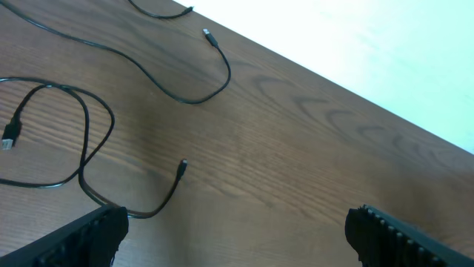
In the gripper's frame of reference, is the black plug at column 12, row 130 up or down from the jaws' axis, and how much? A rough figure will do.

Down by 3 inches

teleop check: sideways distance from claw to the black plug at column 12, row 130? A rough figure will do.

Left by 12 inches

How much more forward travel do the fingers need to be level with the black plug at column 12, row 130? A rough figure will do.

About 9 inches

